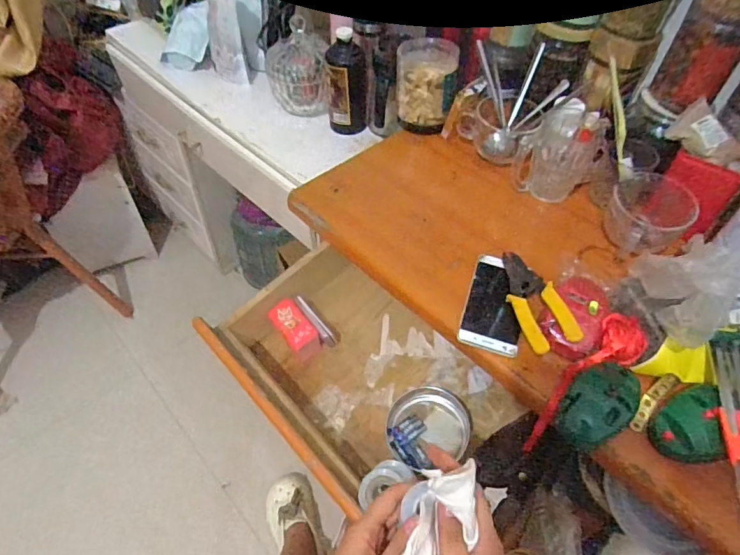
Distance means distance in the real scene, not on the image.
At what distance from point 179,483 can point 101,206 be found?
2.610 ft

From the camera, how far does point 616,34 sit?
0.654 meters

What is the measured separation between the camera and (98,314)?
1.465m

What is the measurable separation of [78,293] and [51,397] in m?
0.335

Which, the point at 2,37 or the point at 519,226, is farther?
the point at 2,37

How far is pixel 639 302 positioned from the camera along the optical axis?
0.574 metres

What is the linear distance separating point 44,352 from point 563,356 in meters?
1.434

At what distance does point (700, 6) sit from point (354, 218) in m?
0.485

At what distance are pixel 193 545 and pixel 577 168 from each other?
1.178 m

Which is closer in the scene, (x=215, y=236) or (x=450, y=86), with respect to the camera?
(x=450, y=86)

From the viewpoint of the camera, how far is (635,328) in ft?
1.757

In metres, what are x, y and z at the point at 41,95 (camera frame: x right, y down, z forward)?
(-0.779, -0.432, 1.152)

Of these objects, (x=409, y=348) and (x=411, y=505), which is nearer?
(x=411, y=505)

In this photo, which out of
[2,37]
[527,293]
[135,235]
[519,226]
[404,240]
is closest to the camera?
[527,293]

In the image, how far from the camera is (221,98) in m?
1.008

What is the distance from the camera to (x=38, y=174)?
113.6 cm

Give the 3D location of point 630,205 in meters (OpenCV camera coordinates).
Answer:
(0.356, -0.099, 0.663)

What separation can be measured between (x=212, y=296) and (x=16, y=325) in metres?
0.550

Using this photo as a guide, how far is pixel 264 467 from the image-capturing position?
4.047 feet

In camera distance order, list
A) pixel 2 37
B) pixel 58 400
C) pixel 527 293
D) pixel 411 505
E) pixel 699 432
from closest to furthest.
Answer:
pixel 411 505 → pixel 699 432 → pixel 527 293 → pixel 2 37 → pixel 58 400

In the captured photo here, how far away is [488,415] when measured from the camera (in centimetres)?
68.7

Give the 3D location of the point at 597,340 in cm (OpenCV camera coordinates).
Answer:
(25.5, 7.1, 54.4)

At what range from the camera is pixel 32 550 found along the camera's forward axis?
3.740 feet
